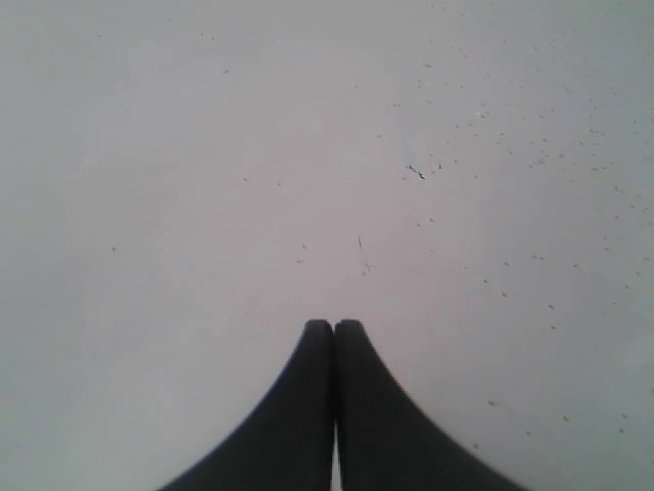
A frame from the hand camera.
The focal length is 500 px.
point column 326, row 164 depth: 12.2 inches
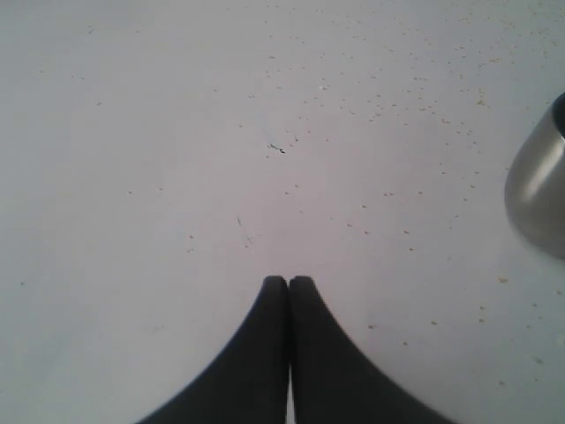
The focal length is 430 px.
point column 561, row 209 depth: 8.6 inches
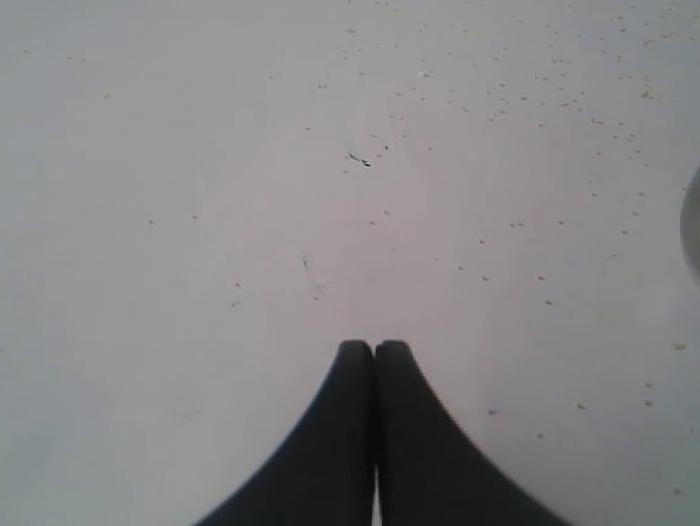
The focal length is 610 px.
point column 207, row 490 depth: 8.7 inches
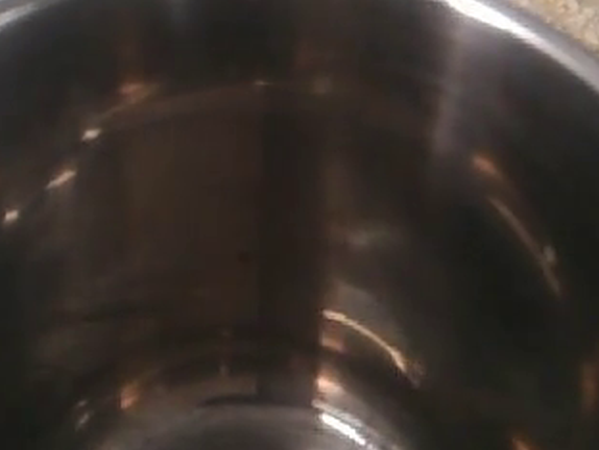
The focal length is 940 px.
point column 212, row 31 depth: 4.1 inches
